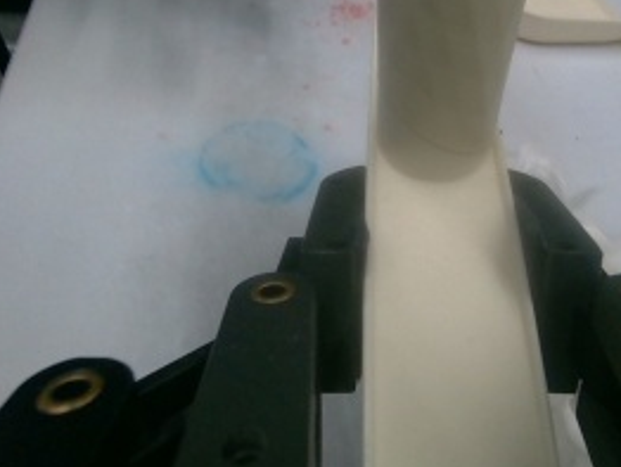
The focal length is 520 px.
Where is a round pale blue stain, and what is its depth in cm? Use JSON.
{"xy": [257, 157], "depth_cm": 21.5}
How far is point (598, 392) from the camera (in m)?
0.075
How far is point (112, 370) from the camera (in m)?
0.063
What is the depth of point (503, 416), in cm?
7.2
